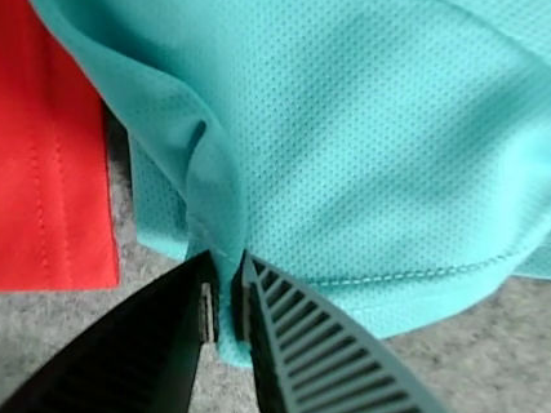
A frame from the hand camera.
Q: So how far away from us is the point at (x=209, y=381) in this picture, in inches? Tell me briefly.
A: The distance from the camera to the point at (x=209, y=381) is 6.9 in.
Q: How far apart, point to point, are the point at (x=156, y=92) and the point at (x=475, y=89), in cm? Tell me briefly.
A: The point at (x=475, y=89) lies at a distance from the point at (x=156, y=92) of about 6.7 cm.
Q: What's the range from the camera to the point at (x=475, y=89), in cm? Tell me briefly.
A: Looking through the camera, the point at (x=475, y=89) is about 12.5 cm away.
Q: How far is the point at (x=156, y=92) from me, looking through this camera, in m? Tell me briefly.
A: The point at (x=156, y=92) appears at a camera distance of 0.120 m.
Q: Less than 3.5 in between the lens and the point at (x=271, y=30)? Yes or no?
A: no
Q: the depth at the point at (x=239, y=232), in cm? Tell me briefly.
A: Seen from the camera, the point at (x=239, y=232) lies at a depth of 13.0 cm.
